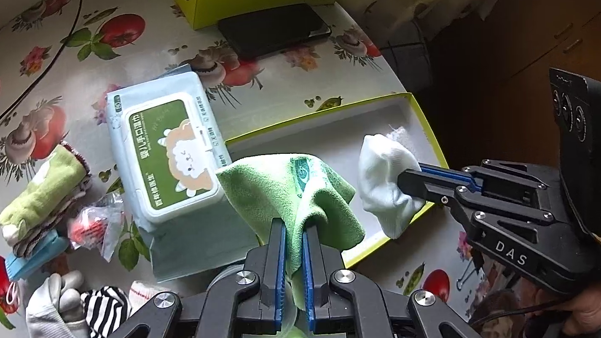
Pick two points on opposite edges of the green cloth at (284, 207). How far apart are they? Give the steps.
Actual size ≈ 5.7 cm
Edge pixels: (249, 225), (344, 180)
Size in the image = √((344 - 249)² + (225 - 180)²) = 105 px
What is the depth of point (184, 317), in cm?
6.4
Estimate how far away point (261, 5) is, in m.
0.328
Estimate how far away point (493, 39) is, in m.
0.637
